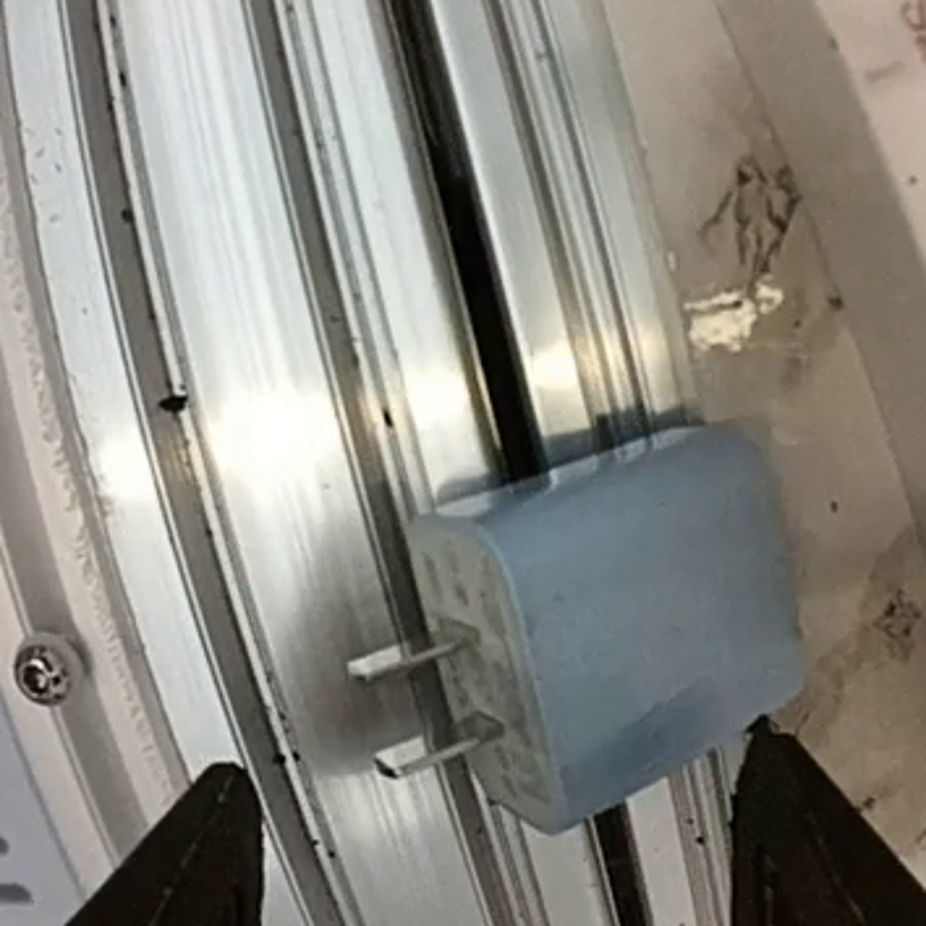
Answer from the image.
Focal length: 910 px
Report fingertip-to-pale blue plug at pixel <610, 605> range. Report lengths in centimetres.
2.8 cm.
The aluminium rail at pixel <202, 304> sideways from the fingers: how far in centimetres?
Left 3.9 cm.
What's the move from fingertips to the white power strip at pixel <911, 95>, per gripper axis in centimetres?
Right 4.8 cm / up 7.4 cm / forward 3.2 cm.
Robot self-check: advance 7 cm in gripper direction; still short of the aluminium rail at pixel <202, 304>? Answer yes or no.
No.
